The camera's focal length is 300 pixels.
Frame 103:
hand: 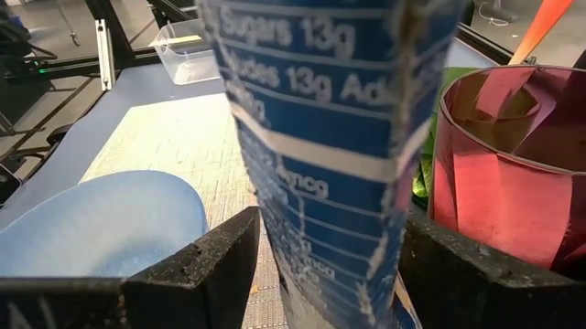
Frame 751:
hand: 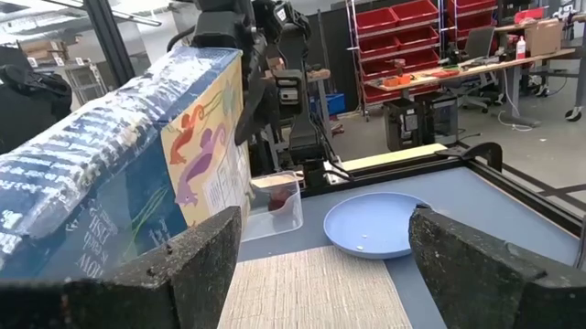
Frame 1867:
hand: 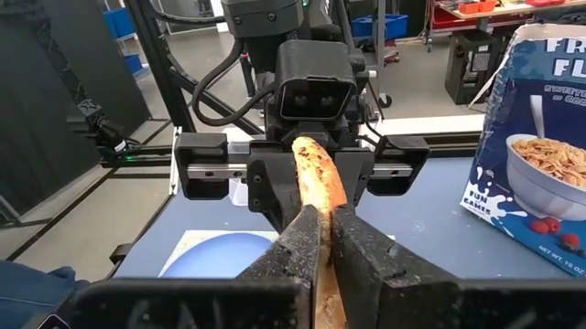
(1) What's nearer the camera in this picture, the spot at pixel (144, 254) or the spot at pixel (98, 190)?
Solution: spot at pixel (144, 254)
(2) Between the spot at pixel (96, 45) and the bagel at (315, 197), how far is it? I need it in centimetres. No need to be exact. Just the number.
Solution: 332
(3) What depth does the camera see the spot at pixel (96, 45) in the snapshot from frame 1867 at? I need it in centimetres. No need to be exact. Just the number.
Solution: 266
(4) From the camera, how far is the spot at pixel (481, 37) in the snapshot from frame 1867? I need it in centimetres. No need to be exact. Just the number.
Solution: 244
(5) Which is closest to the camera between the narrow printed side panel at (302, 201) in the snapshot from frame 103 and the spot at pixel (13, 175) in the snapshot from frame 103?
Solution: narrow printed side panel at (302, 201) in the snapshot from frame 103
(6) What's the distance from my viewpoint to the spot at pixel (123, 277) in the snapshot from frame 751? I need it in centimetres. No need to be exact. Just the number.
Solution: 6
